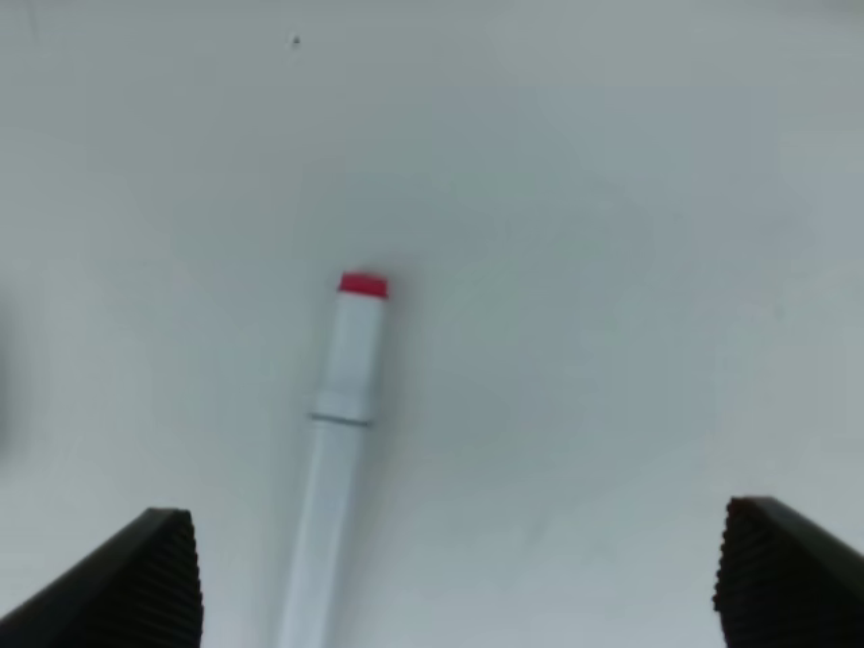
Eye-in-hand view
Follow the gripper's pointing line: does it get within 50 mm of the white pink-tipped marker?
Yes.

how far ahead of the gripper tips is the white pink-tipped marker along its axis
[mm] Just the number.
69

